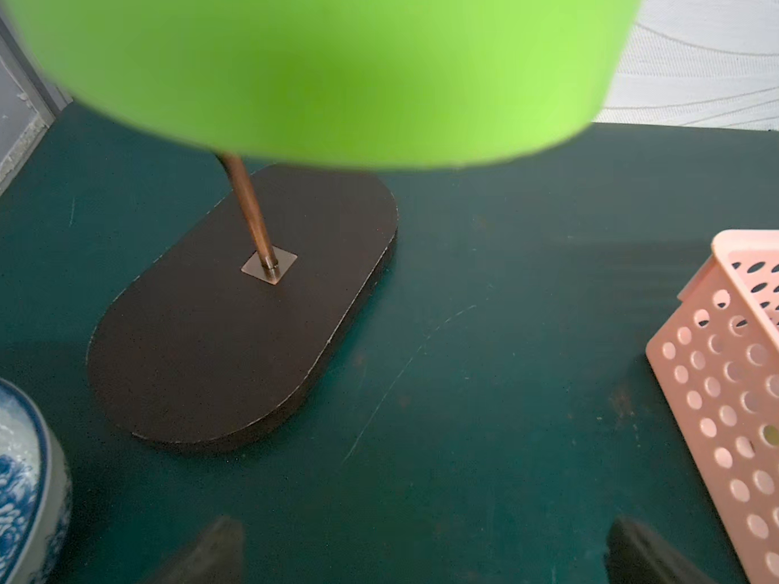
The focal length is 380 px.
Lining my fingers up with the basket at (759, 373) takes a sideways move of 5.6 inches to the right.
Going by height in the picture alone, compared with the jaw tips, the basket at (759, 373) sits higher.
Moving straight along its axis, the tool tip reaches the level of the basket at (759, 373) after 3.0 inches.
